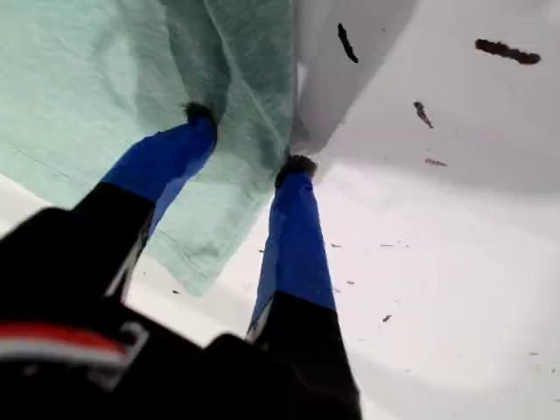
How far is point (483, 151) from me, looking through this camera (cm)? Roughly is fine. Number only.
14
